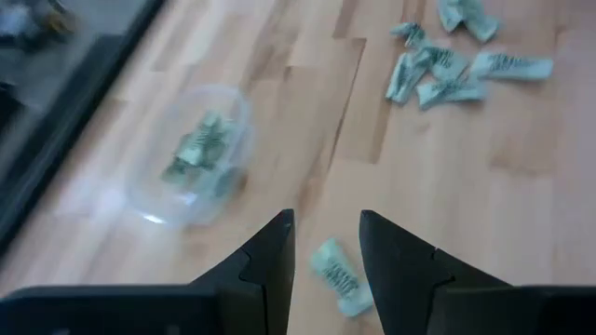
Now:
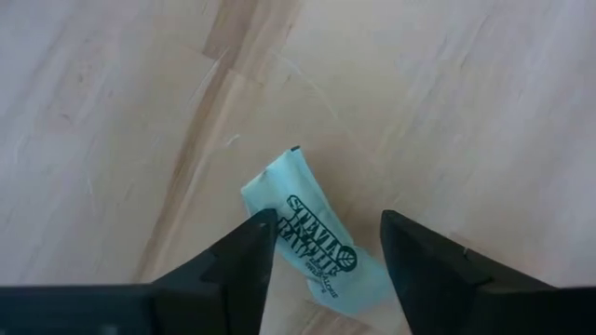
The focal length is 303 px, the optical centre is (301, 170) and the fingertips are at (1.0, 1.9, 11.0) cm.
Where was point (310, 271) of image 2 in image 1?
[338, 292]
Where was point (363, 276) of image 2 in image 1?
[362, 291]
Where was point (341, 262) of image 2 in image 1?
[351, 284]
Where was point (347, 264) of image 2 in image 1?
[355, 285]
